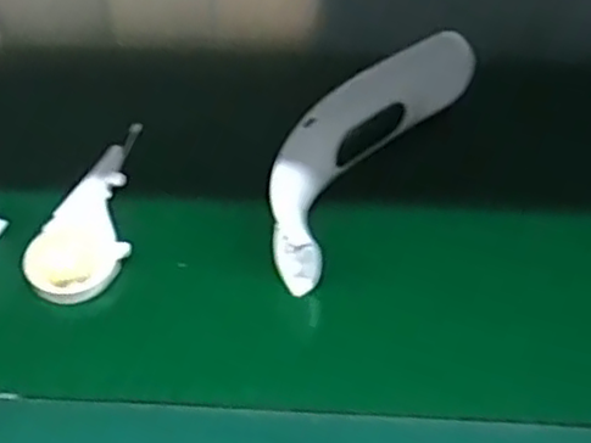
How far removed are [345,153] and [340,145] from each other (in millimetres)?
12

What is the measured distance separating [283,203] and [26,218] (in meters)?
0.151

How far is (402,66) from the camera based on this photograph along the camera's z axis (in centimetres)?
46.0

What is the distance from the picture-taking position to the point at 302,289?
0.414 meters

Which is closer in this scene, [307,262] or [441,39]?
[307,262]

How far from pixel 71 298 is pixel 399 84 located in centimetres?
21.9

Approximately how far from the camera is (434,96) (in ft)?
1.617

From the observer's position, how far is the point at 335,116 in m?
0.443

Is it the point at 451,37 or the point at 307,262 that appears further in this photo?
the point at 451,37

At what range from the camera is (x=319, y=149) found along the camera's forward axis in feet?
1.440

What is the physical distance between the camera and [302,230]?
394 millimetres

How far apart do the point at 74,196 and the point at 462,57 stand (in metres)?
0.248

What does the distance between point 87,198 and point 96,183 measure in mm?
11

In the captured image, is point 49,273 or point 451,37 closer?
point 49,273

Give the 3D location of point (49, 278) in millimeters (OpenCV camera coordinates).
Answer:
(-129, 30, 421)

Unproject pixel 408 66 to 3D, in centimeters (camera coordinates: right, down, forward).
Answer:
(6.6, -9.0, 46.4)

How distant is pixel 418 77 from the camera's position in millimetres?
473

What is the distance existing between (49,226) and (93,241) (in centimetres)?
2.4

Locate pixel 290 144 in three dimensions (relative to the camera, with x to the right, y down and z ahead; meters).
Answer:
(-0.003, -0.042, 0.431)

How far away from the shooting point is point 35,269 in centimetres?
41.9

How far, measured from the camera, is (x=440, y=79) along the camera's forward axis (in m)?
0.490
